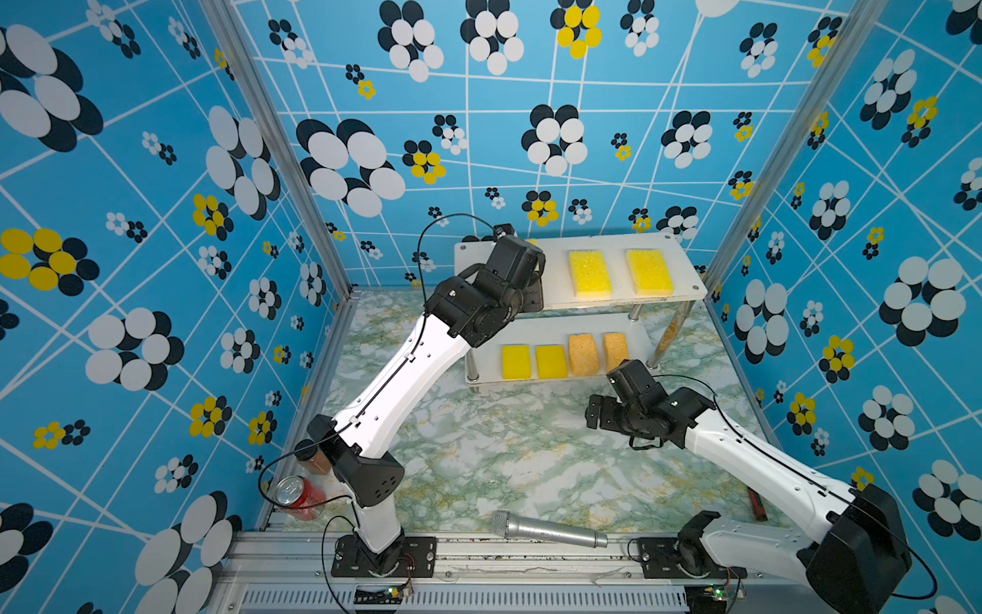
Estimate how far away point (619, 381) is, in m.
0.65
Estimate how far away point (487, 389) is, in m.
1.00
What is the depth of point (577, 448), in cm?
89.9
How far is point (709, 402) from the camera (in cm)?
56.4
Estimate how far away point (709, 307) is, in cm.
123.8
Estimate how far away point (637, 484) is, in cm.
84.4
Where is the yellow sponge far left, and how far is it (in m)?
(515, 359), 0.972 m
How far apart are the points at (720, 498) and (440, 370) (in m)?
0.73
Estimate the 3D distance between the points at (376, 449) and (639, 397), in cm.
41.4
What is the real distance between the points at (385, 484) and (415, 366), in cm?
16.4
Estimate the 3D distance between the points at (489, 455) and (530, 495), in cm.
12.9
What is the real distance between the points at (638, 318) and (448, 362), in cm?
74.6
